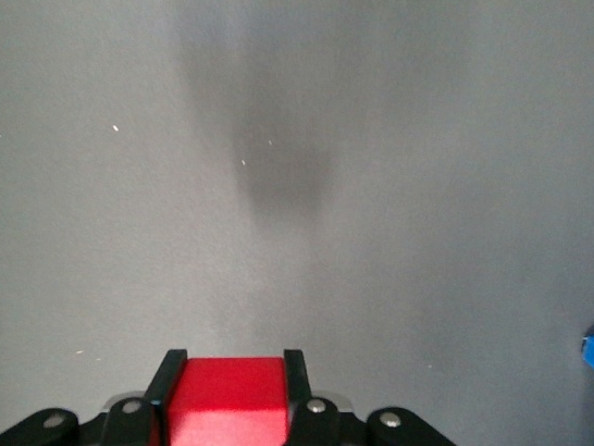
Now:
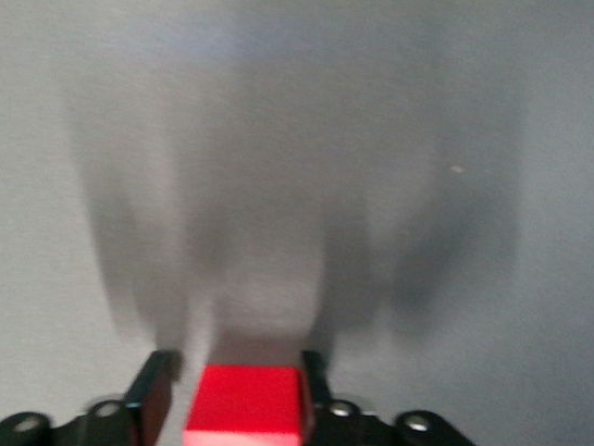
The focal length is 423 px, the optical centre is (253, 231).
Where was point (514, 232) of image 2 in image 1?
[450, 397]
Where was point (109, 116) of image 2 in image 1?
[260, 341]
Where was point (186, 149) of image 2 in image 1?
hidden
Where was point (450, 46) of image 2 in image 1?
[428, 321]
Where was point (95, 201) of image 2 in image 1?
hidden
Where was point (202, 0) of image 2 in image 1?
[314, 296]
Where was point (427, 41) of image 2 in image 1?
[418, 319]
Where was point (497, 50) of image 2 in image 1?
[449, 324]
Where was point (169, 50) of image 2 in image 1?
[294, 316]
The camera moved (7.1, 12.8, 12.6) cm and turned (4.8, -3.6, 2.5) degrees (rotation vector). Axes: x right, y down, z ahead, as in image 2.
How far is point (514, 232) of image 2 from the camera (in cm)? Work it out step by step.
In image 1: (450, 397)
Lens distortion: small
With the camera's turn undone = (450, 397) rotated by (-4.8, 3.6, -2.5) degrees = (500, 436)
Shift in y = 436 − 232 = 204 px
Pixels from centre = 436 − 231 = 205 px
Depth = (focal length × move down − pixels from centre × move ahead) / shift = (423 × 12.8 − 205 × 12.6) / 204 = (5414.4 − 2583) / 204 = 2831.4 / 204 = 13.9 cm
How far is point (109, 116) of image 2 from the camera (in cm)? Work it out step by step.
In image 1: (260, 341)
Lens distortion: small
With the camera's turn undone = (260, 341) rotated by (-4.8, 3.6, -2.5) degrees = (293, 379)
Shift in y = 379 − 116 = 263 px
Pixels from centre = 379 − 231 = 148 px
Depth = (focal length × move down − pixels from centre × move ahead) / shift = (423 × 12.8 − 148 × 12.6) / 263 = (5414.4 − 1864.8) / 263 = 3549.6 / 263 = 13.5 cm
